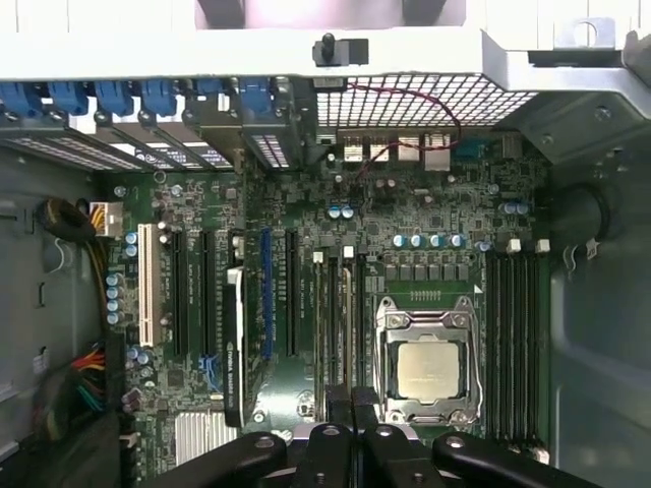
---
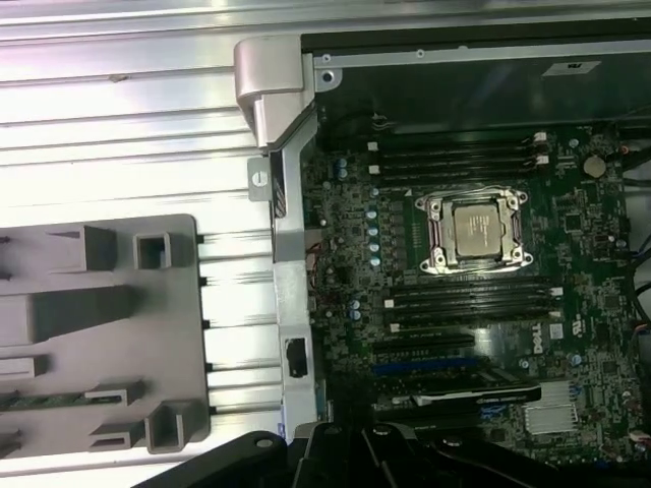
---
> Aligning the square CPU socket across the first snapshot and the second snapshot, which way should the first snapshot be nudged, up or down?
up
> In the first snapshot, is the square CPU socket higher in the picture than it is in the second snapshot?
no
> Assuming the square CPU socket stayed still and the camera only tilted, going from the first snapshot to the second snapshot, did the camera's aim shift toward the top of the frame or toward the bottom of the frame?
toward the bottom of the frame
